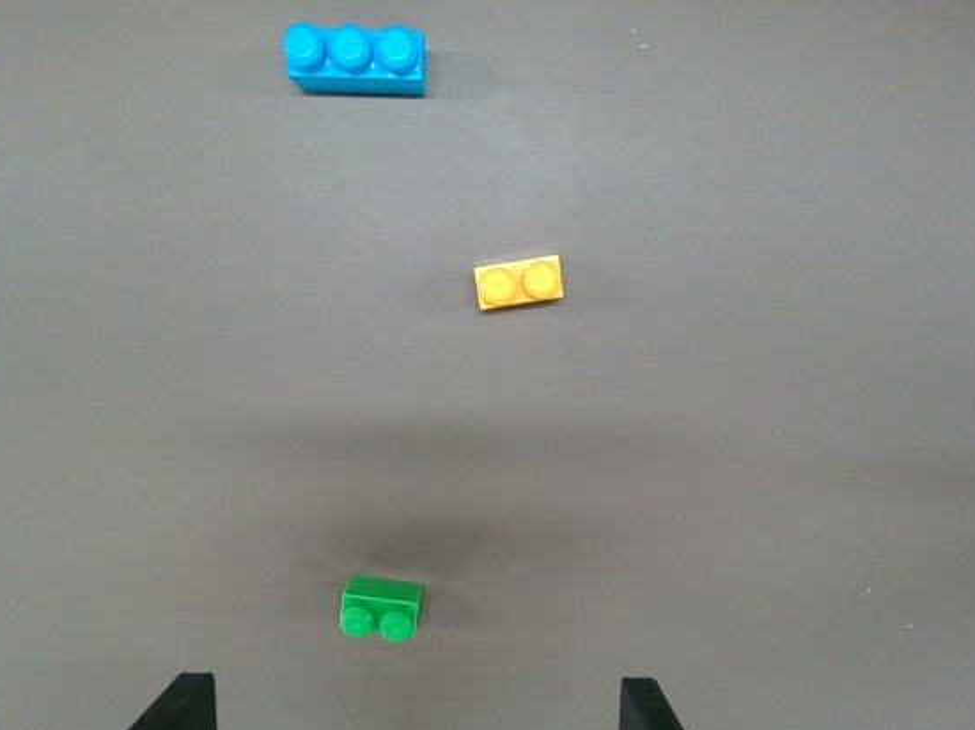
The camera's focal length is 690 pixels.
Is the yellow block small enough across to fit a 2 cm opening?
No
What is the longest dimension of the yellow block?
6.1 cm
